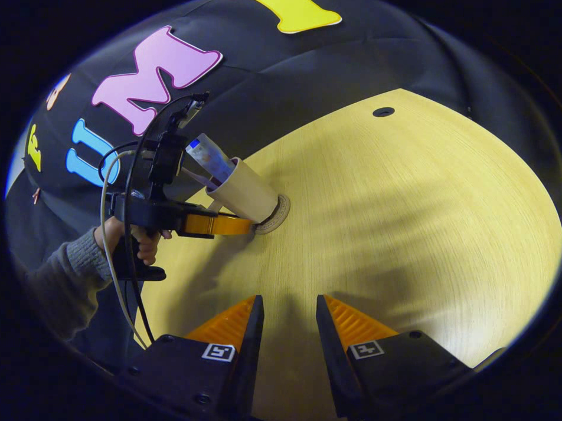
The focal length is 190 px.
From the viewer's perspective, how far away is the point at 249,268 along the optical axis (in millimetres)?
284

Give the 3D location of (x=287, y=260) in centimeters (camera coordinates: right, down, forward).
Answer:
(0.8, 7.8, 24.8)

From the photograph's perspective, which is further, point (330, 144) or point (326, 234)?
point (330, 144)

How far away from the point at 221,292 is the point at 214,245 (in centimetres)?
13.4

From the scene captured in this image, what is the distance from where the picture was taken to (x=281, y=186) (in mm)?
366

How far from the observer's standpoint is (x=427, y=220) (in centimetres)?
15.8

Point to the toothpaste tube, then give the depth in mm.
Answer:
[208,157], 228 mm

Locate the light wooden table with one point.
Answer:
(408, 204)

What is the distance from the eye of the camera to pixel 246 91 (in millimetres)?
376

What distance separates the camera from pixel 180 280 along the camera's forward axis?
41.3cm

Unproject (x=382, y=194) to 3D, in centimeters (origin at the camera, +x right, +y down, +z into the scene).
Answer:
(12.8, -2.3, 21.5)

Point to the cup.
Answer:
(246,193)

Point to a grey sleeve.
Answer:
(74, 279)

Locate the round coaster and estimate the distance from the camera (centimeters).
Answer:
(277, 215), 31.0 centimeters

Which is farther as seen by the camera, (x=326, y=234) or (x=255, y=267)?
(x=255, y=267)

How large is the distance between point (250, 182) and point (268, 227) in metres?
0.091

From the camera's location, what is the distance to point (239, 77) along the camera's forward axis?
1.114 feet

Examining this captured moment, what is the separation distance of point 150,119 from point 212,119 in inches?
7.63

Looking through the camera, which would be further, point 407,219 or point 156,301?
point 156,301

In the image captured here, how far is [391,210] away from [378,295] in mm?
109

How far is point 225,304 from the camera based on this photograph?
0.875 ft

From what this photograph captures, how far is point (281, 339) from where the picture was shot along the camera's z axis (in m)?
0.176
